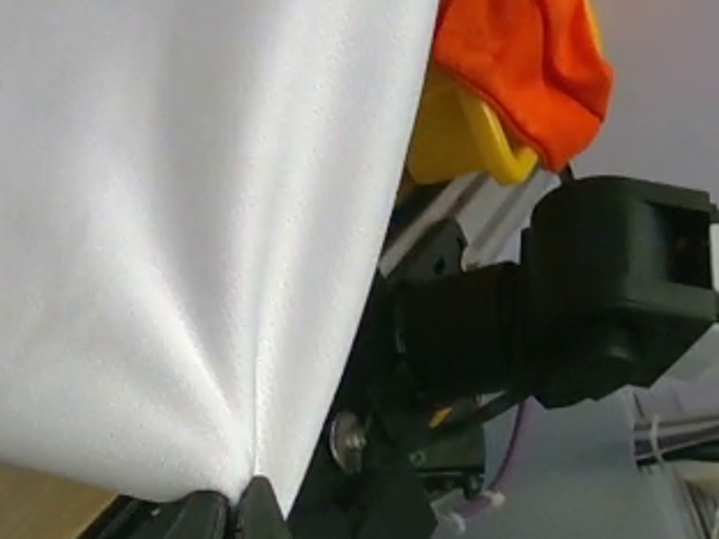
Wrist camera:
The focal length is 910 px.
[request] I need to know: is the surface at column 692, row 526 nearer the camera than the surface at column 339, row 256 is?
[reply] No
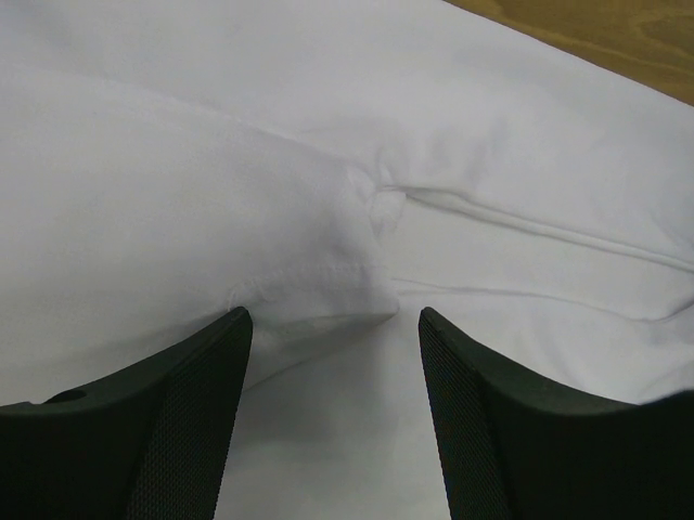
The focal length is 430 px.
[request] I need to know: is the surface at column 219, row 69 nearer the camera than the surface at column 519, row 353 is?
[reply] Yes
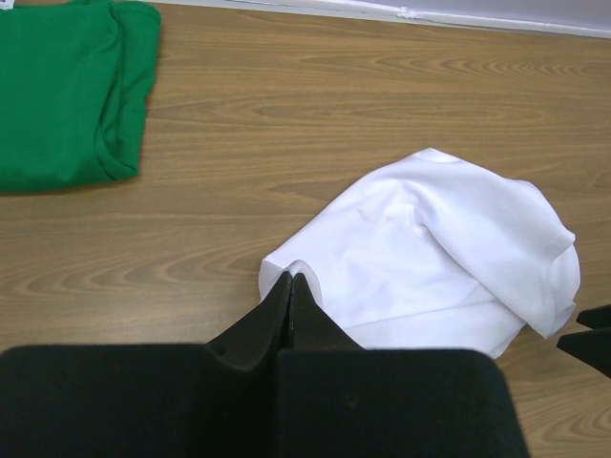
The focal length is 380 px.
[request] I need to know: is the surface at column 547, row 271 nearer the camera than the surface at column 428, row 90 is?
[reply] Yes
